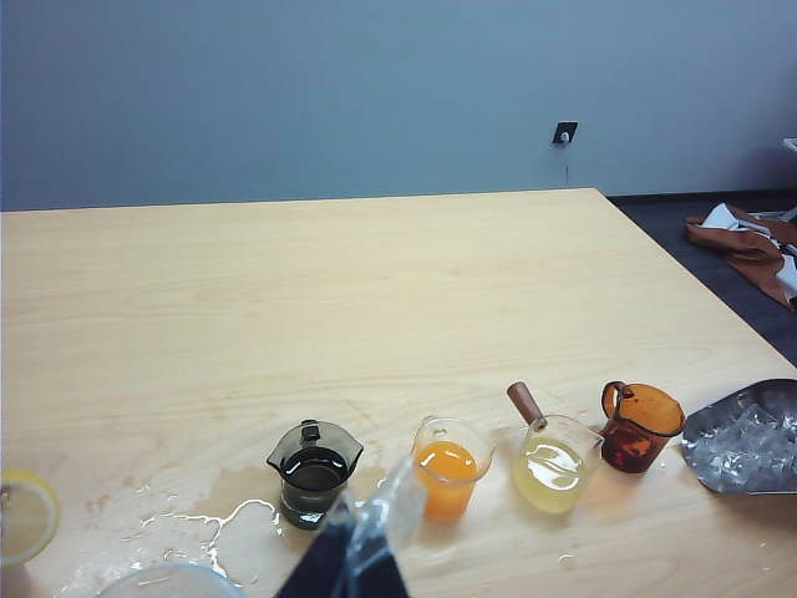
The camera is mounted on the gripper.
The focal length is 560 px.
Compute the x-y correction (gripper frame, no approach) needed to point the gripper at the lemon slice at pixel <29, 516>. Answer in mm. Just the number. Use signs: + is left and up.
+201, -175

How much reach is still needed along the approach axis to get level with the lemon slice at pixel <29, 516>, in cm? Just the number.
14.7

